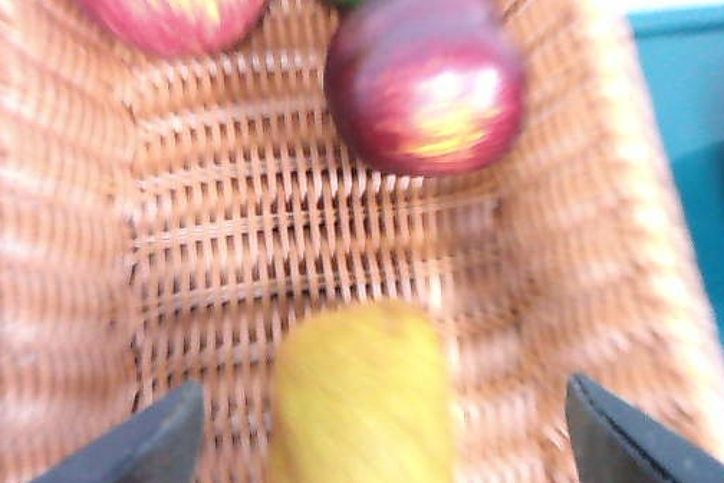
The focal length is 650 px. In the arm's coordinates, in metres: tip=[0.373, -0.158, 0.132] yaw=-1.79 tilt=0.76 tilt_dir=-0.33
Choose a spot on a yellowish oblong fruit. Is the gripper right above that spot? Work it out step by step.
Yellowish oblong fruit: at (361, 431)
Spot straight below the gripper: (373, 426)
Offset right in the picture ~ -0.003 m
Offset up in the picture ~ -0.001 m
Picture right, in the arm's axes = (cos(yaw), sin(yaw)) = (cos(-1.79), sin(-1.79)) = (-0.217, -0.976)
Picture up, in the arm's axes = (-sin(yaw), cos(yaw)) = (0.976, -0.217)
Move = offset right * picture right + offset up * picture up = -0.003 * (-0.217, -0.976) + (-0.001) * (0.976, -0.217) = (0.000, 0.003) m
Goal = tip + move = (0.373, -0.158) + (0.000, 0.003) = (0.373, -0.155) m
Distance to move = sqrt(0.000**2 + 0.003**2) = 0.003 m
Lined up (within 0.02 m)? 0.003 < 0.02, so yes
